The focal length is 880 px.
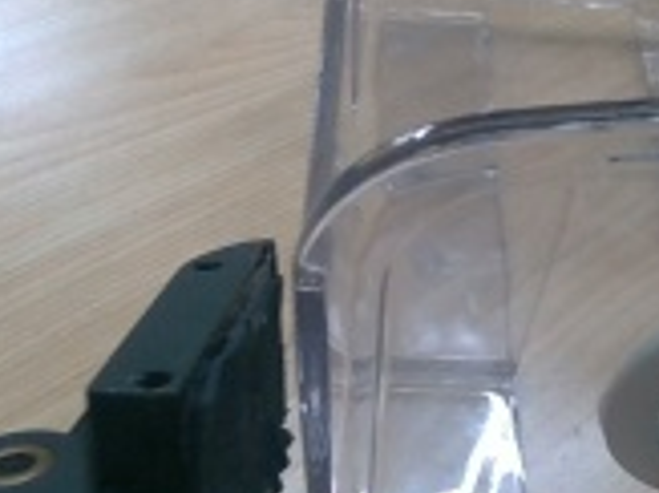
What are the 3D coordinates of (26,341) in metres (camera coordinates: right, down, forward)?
(-0.075, 0.024, 0.229)

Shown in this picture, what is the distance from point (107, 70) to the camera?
303 millimetres

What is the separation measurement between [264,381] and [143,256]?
0.518ft

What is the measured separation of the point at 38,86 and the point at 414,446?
17.4 centimetres

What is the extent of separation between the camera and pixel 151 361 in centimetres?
8.0

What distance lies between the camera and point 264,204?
0.262m

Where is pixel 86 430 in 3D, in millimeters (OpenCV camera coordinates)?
(-21, 16, 79)

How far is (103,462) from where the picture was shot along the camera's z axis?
0.078 metres

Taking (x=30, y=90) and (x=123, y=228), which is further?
(x=30, y=90)

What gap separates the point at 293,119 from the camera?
0.945 ft

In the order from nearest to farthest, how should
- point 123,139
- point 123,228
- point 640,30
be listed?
point 123,228
point 123,139
point 640,30

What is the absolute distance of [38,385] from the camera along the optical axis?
22.0cm

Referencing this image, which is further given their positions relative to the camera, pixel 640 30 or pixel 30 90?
pixel 640 30

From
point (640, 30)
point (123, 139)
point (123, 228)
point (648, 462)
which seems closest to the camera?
point (648, 462)

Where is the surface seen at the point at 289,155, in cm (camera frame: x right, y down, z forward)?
(-1.1, -2.7, 27.6)

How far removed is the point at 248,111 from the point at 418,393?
0.390 feet

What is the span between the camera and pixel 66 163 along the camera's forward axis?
0.274m

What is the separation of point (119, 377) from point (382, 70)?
9.71 inches

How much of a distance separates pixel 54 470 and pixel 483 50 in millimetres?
274

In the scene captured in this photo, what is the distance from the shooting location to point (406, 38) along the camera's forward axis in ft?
1.063

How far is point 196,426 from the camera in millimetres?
77

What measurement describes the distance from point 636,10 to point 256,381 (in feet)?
0.963
